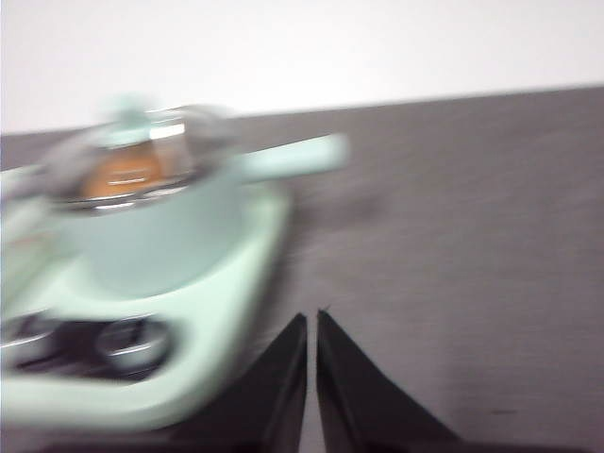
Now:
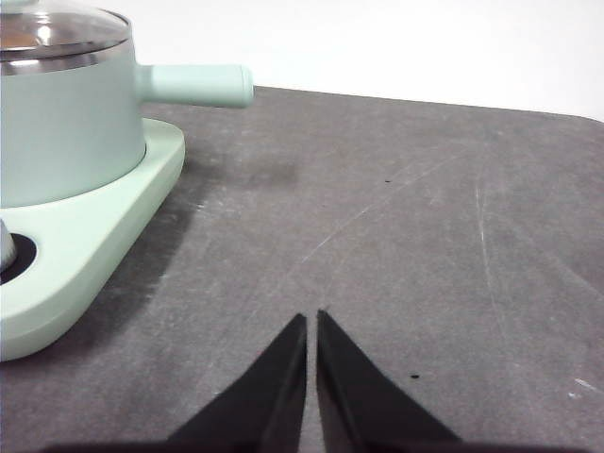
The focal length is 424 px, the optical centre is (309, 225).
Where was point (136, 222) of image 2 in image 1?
[252, 289]
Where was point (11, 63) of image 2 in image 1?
[149, 193]
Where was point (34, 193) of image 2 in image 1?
[175, 280]
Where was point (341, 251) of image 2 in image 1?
[428, 287]
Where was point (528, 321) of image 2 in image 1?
out of view
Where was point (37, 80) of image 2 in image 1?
[168, 200]
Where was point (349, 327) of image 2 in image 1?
[445, 366]
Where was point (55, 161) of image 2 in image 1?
[187, 254]
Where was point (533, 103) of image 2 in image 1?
out of view
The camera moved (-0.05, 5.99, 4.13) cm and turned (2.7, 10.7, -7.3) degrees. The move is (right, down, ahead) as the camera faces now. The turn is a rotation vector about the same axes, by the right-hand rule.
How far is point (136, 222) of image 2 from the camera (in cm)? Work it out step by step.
Match in image 1: (252, 289)
Lens distortion: small
With the camera's turn undone = (252, 289) rotated by (-2.7, -10.7, 7.3) degrees = (158, 300)
Disparity in y = 300 - 222 = 78 px
Pixels from centre = 300 - 225 = 75 px
Depth = (focal length · move down - pixels from centre · move ahead) / disparity = (424 · 5.99 - 75 · 4.13) / 78 = (2539.76 - 309.75) / 78 = 2230.01 / 78 = 28.6 cm
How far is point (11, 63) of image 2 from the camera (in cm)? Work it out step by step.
Match in image 1: (149, 193)
Lens distortion: small
With the camera's turn undone = (149, 193) rotated by (-2.7, -10.7, 7.3) degrees = (56, 184)
Disparity in y = 184 - 63 = 121 px
Pixels from centre = 184 - 225 = -41 px
Depth = (focal length · move down - pixels from centre · move ahead) / disparity = (424 · 5.99 - (-41) · 4.13) / 121 = (2539.76 - (-169.33)) / 121 = 2709.09 / 121 = 22.4 cm
